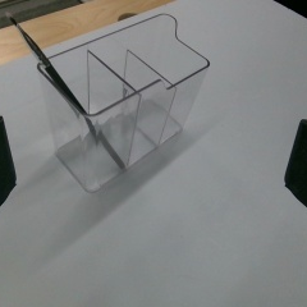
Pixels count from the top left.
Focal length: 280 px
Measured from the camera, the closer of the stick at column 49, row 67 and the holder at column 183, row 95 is the stick.
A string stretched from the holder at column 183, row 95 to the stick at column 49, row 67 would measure 0.110 metres.
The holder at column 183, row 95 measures 0.140 metres across.
